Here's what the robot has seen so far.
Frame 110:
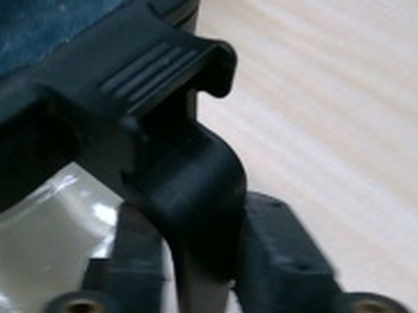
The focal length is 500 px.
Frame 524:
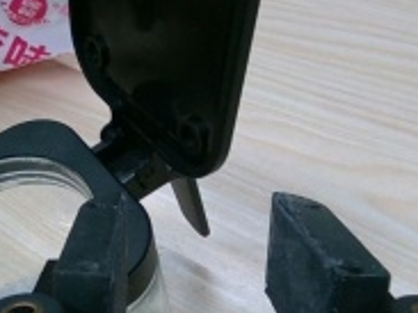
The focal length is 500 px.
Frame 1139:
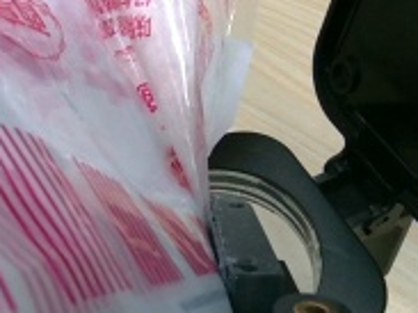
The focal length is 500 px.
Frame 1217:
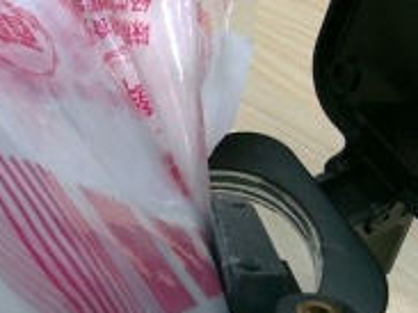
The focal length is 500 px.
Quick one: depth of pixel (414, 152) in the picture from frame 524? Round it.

Roughly 26 centimetres

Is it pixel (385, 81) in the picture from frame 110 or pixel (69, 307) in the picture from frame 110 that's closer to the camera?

Pixel (69, 307) in the picture from frame 110

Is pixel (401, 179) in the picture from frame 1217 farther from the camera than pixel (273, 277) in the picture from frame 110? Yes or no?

Yes

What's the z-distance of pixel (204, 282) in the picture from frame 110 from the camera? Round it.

Roughly 9 centimetres

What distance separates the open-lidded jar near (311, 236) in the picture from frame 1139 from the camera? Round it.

Roughly 14 centimetres

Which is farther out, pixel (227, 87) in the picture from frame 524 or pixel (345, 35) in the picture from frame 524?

Pixel (345, 35) in the picture from frame 524

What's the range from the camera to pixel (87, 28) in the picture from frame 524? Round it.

Roughly 15 centimetres

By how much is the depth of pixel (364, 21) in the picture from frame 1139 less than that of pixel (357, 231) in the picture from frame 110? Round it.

3 centimetres

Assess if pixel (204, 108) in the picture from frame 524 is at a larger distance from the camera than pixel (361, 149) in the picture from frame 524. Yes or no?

No

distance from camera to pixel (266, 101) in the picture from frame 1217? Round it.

Roughly 29 centimetres

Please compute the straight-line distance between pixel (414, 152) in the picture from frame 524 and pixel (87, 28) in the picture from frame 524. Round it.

Roughly 18 centimetres

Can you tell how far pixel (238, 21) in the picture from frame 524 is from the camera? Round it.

Roughly 10 centimetres

